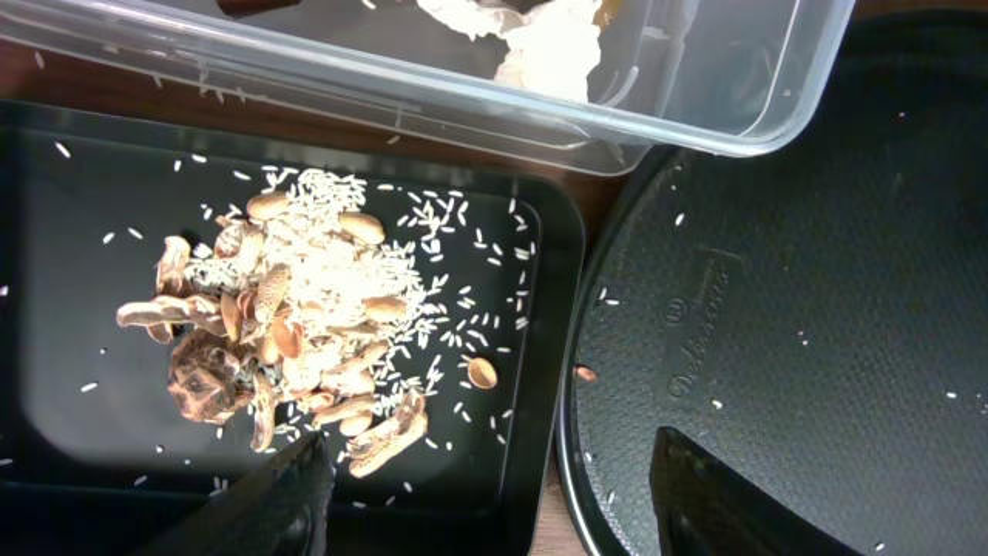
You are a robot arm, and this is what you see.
Question: Can you confirm the black tray at pixel (81, 440) lies to the right of the end effector? (yes/no)
Answer: No

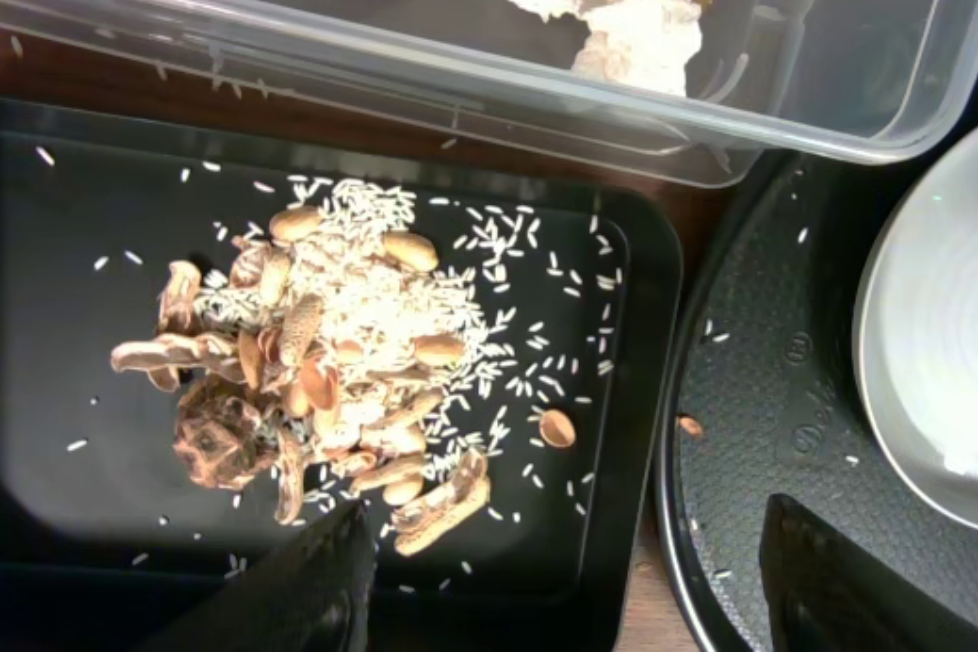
Question: Can you confirm the black tray at pixel (66, 509) lies to the right of the end effector? (yes/no)
Answer: No

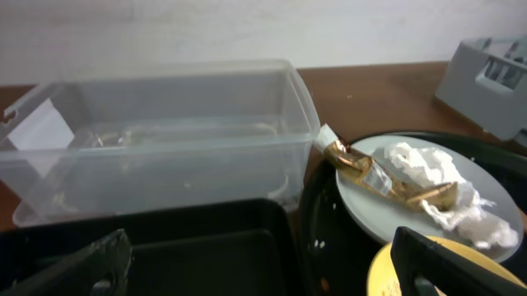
Question: Can you confirm the yellow bowl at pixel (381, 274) lies to the right of the end effector? (yes/no)
Answer: Yes

